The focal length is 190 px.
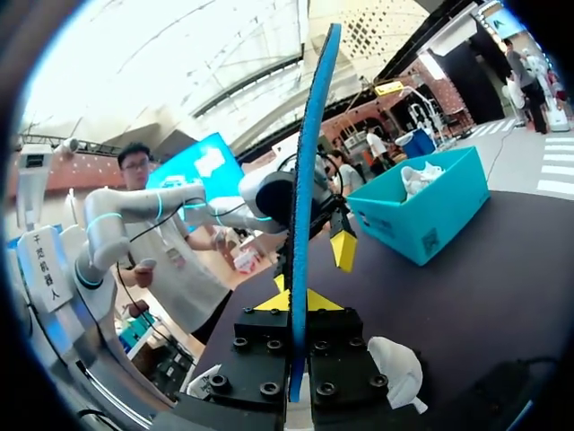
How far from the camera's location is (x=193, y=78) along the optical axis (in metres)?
3.307

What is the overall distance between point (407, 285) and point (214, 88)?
6.121 meters

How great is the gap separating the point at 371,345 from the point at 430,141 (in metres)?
3.793

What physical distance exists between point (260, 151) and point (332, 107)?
10.596ft

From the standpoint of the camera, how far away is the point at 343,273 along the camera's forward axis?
0.486 meters

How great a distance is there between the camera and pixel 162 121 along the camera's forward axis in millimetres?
3704

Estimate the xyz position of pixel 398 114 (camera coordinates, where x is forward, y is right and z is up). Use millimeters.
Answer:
(4825, 3229, 3461)

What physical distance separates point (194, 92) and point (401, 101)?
19.942 feet

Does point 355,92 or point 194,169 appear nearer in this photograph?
point 194,169

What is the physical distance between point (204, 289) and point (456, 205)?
101.9 centimetres

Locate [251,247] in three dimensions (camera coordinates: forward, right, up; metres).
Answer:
(2.522, -0.656, -0.363)

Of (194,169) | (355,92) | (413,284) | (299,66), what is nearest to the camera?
(413,284)

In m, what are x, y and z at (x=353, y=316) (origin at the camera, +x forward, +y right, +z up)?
(0.077, 0.025, -0.044)

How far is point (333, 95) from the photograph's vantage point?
18.705 ft

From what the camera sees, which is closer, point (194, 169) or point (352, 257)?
point (352, 257)

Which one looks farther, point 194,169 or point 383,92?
point 383,92

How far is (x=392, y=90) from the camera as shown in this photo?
165.62 inches

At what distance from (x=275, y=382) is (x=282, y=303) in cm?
4.8

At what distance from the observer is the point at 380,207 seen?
0.379 metres

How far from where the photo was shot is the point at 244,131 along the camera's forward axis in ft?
19.141

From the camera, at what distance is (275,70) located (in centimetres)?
450.4

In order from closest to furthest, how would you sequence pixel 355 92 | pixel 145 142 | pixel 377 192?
pixel 377 192, pixel 145 142, pixel 355 92

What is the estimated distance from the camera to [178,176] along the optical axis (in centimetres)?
130.5
